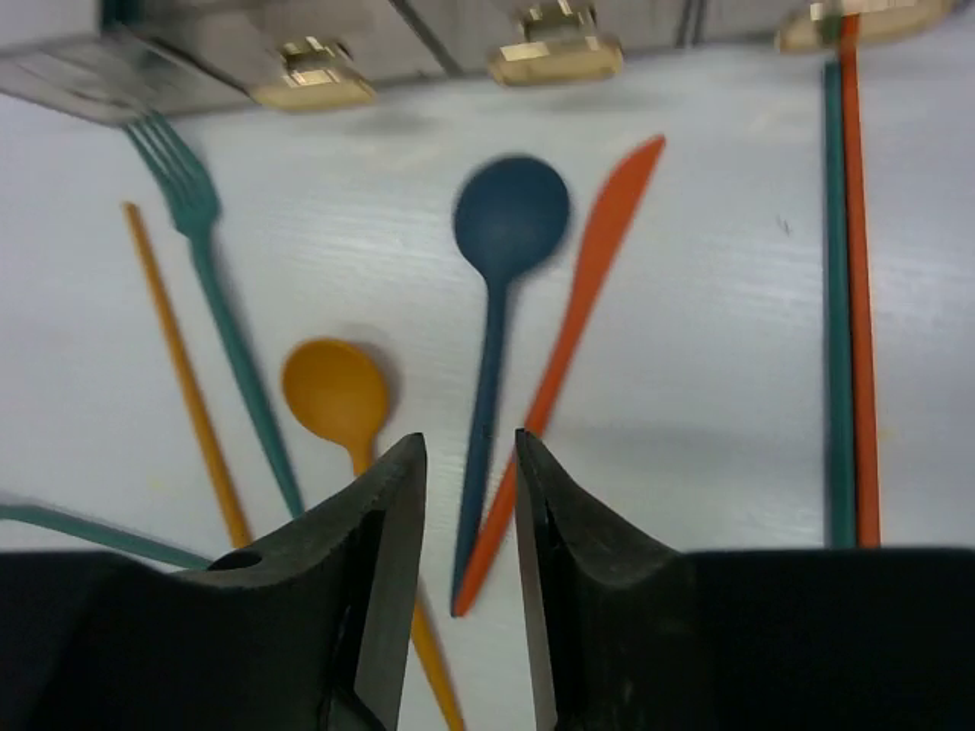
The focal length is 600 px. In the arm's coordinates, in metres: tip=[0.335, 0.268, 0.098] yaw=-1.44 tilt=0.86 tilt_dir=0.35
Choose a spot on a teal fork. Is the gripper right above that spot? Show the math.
Teal fork: pixel (185, 181)
Spot straight below the gripper: (526, 414)
Offset right in the image ≈ -0.141 m
Offset up in the image ≈ 0.094 m
Image right, in the arm's axes = (cos(yaw), sin(yaw)) = (cos(-1.44), sin(-1.44)) = (0.130, -0.991)
Image up, in the arm's axes = (-sin(yaw), cos(yaw)) = (0.991, 0.130)
Move = offset right * image right + offset up * image up = -0.141 * (0.130, -0.991) + 0.094 * (0.991, 0.130) = (0.075, 0.152) m
Goal = tip + move = (0.335, 0.268) + (0.075, 0.152) = (0.410, 0.420) m
Length of the move = sqrt(0.075^2 + 0.152^2) = 0.169 m
Lined up (within 0.02 m)? 0.169 >= 0.02, so no
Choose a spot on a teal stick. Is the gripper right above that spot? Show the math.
Teal stick: pixel (841, 460)
Spot straight below the gripper: (526, 414)
Offset right in the image ≈ 0.104 m
Offset up in the image ≈ -0.014 m
Image right, in the arm's axes = (cos(yaw), sin(yaw)) = (cos(-1.44), sin(-1.44)) = (0.130, -0.991)
Image up, in the arm's axes = (-sin(yaw), cos(yaw)) = (0.991, 0.130)
Move = offset right * image right + offset up * image up = 0.104 * (0.130, -0.991) + (-0.014) * (0.991, 0.130) = (0.000, -0.105) m
Goal = tip + move = (0.335, 0.268) + (0.000, -0.105) = (0.335, 0.163) m
Length of the move = sqrt(0.000^2 + (-0.105)^2) = 0.105 m
Lined up (within 0.02 m)? 0.105 >= 0.02, so no
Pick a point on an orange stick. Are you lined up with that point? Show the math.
Orange stick: pixel (861, 331)
Spot straight below the gripper: (526, 414)
Offset right in the image ≈ 0.109 m
Offset up in the image ≈ 0.028 m
Image right, in the arm's axes = (cos(yaw), sin(yaw)) = (cos(-1.44), sin(-1.44)) = (0.130, -0.991)
Image up, in the arm's axes = (-sin(yaw), cos(yaw)) = (0.991, 0.130)
Move = offset right * image right + offset up * image up = 0.109 * (0.130, -0.991) + 0.028 * (0.991, 0.130) = (0.042, -0.104) m
Goal = tip + move = (0.335, 0.268) + (0.042, -0.104) = (0.377, 0.164) m
Length of the move = sqrt(0.042^2 + (-0.104)^2) = 0.112 m
Lined up (within 0.02 m)? 0.112 >= 0.02, so no
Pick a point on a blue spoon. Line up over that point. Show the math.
Blue spoon: pixel (512, 206)
Spot straight below the gripper: (526, 414)
Offset right in the image ≈ -0.002 m
Offset up in the image ≈ 0.074 m
Image right, in the arm's axes = (cos(yaw), sin(yaw)) = (cos(-1.44), sin(-1.44)) = (0.130, -0.991)
Image up, in the arm's axes = (-sin(yaw), cos(yaw)) = (0.991, 0.130)
Move = offset right * image right + offset up * image up = -0.002 * (0.130, -0.991) + 0.074 * (0.991, 0.130) = (0.073, 0.012) m
Goal = tip + move = (0.335, 0.268) + (0.073, 0.012) = (0.408, 0.280) m
Length of the move = sqrt(0.073^2 + 0.012^2) = 0.074 m
Lined up to begin with (within 0.02 m)? 0.074 >= 0.02, so no
